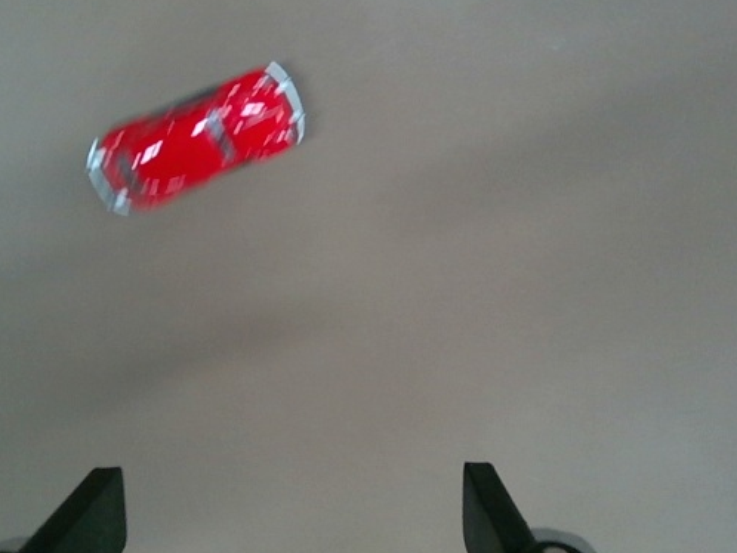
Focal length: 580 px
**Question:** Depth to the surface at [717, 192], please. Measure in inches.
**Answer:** approximately 15.0 in

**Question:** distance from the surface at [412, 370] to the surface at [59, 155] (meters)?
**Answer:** approximately 0.256 m

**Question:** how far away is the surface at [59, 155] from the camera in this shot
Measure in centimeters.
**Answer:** approximately 30.3 cm

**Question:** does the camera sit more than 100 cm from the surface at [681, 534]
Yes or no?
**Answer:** no

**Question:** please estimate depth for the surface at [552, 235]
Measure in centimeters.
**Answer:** approximately 37.3 cm

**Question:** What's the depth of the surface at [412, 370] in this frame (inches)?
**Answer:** approximately 15.6 in

